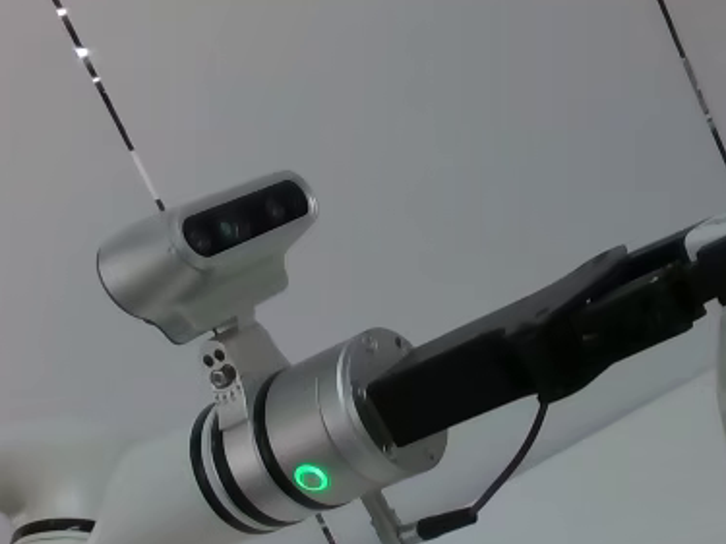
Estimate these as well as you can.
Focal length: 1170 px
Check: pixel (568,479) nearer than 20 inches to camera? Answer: No
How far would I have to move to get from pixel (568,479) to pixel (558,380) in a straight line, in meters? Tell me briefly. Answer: A straight line from pixel (568,479) to pixel (558,380) would be 0.460 meters long.
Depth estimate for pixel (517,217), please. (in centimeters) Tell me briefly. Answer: The range from the camera to pixel (517,217) is 87.7 centimeters.
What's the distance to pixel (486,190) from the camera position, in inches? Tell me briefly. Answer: Along the camera's viewing axis, pixel (486,190) is 34.3 inches out.
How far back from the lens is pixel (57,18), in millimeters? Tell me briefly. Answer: The range from the camera to pixel (57,18) is 819 millimeters.
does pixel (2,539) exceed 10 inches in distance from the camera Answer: Yes
